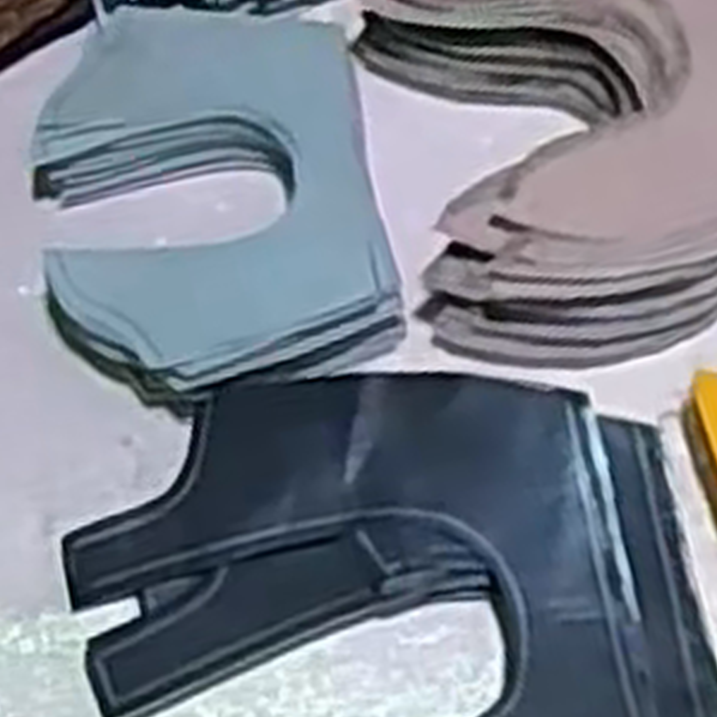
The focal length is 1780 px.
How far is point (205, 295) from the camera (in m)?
0.640
